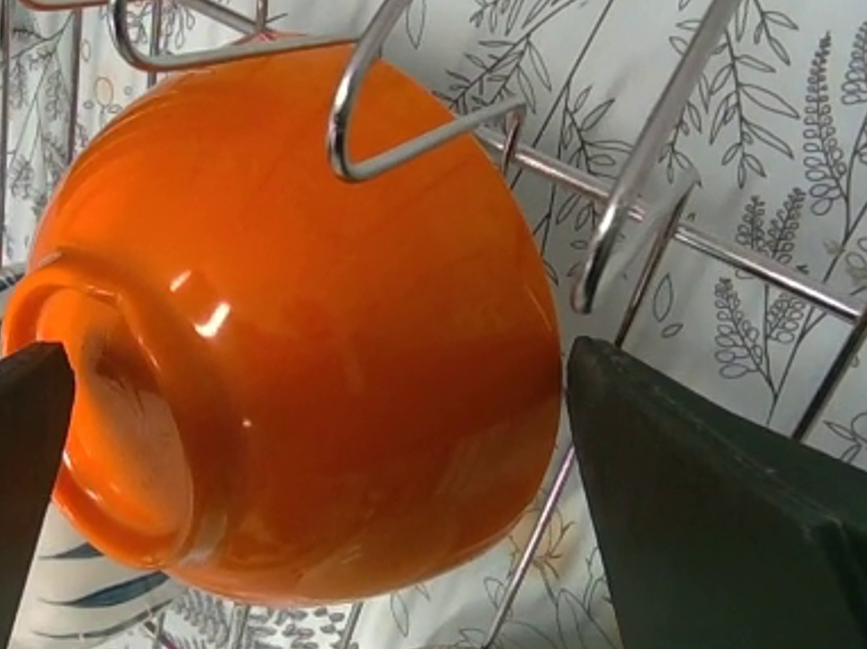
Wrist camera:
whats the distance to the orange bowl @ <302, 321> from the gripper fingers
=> Roughly 25 mm.
